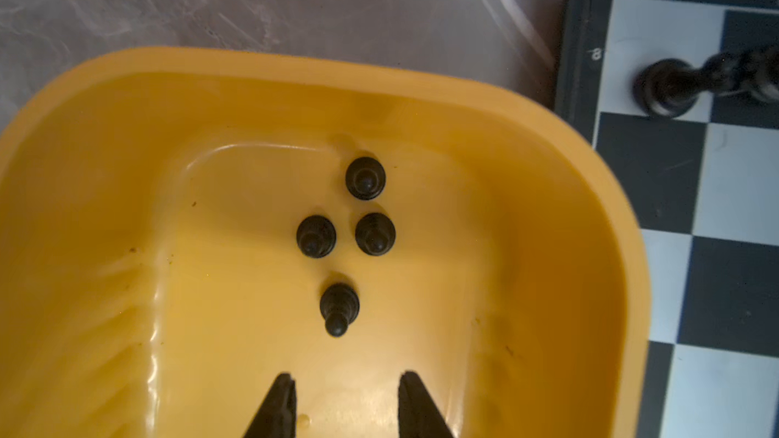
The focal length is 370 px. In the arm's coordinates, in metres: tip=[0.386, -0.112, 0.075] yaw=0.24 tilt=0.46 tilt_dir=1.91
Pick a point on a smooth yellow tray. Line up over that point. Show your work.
Smooth yellow tray: pixel (142, 282)
Going straight down, the gripper lands at: (351, 332)
Error right in the picture ≈ -0.084 m
Error up in the picture ≈ 0.013 m
Picture right, in the arm's axes = (cos(yaw), sin(yaw)) = (cos(0.24), sin(0.24)) = (0.971, 0.238)
Picture up, in the arm's axes = (-sin(yaw), cos(yaw)) = (-0.238, 0.971)
Move = error right × picture right + error up × picture up = -0.084 × (0.971, 0.238) + 0.013 × (-0.238, 0.971) = (-0.085, -0.007) m
Target = tip + move = (0.386, -0.112) + (-0.085, -0.007) = (0.301, -0.119) m
Distance to move = √((-0.085)² + (-0.007)²) = 0.085 m
Lined up already (within 0.02 m)? 0.085 ≥ 0.02, so no
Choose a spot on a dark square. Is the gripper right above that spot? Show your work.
Dark square: pixel (651, 152)
Going straight down, the gripper lands at: (351, 332)
Error right in the picture ≈ 0.102 m
Error up in the picture ≈ 0.059 m
Picture right, in the arm's axes = (cos(yaw), sin(yaw)) = (cos(0.24), sin(0.24)) = (0.971, 0.238)
Picture up, in the arm's axes = (-sin(yaw), cos(yaw)) = (-0.238, 0.971)
Move = error right × picture right + error up × picture up = 0.102 × (0.971, 0.238) + 0.059 × (-0.238, 0.971) = (0.085, 0.082) m
Target = tip + move = (0.386, -0.112) + (0.085, 0.082) = (0.471, -0.030) m
Distance to move = √(0.085² + 0.082²) = 0.118 m
Lined up (within 0.02 m)? 0.118 ≥ 0.02, so no
